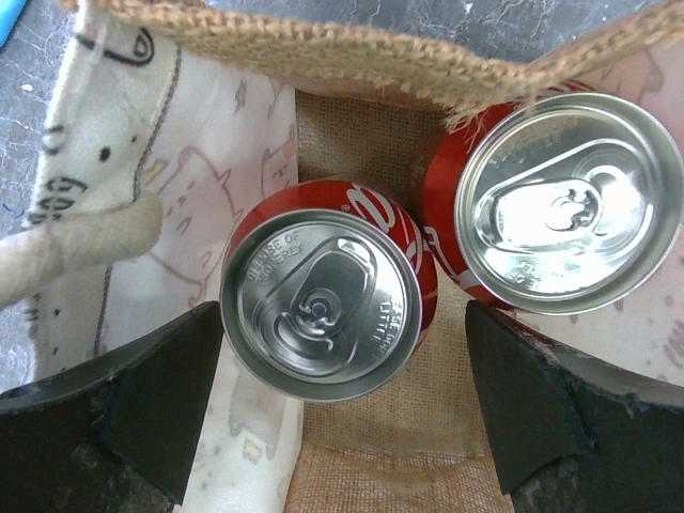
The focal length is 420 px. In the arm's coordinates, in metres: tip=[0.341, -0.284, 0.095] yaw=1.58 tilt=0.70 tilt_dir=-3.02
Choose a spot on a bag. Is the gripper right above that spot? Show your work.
Bag: at (143, 53)
Going straight down, the gripper lands at: (341, 309)
Offset right in the image ≈ -0.028 m
Offset up in the image ≈ 0.069 m
Image right, in the arm's axes = (cos(yaw), sin(yaw)) = (cos(1.58), sin(1.58)) = (-0.009, 1.000)
Image up, in the arm's axes = (-sin(yaw), cos(yaw)) = (-1.000, -0.009)
Move = offset right × image right + offset up × image up = -0.028 × (-0.009, 1.000) + 0.069 × (-1.000, -0.009) = (-0.069, -0.029) m
New position = tip + move = (0.341, -0.284) + (-0.069, -0.029) = (0.272, -0.313) m
Distance to move = √((-0.069)² + (-0.029)²) = 0.075 m
Lined up (within 0.02 m)? 0.075 ≥ 0.02, so no
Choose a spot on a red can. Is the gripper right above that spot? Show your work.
Red can: at (438, 168)
Going straight down, the gripper lands at: (341, 309)
Offset right in the image ≈ 0.029 m
Offset up in the image ≈ 0.049 m
Image right, in the arm's axes = (cos(yaw), sin(yaw)) = (cos(1.58), sin(1.58)) = (-0.009, 1.000)
Image up, in the arm's axes = (-sin(yaw), cos(yaw)) = (-1.000, -0.009)
Move = offset right × image right + offset up × image up = 0.029 × (-0.009, 1.000) + 0.049 × (-1.000, -0.009) = (-0.049, 0.029) m
New position = tip + move = (0.341, -0.284) + (-0.049, 0.029) = (0.292, -0.255) m
Distance to move = √((-0.049)² + 0.029²) = 0.057 m
Lined up (within 0.02 m)? 0.057 ≥ 0.02, so no
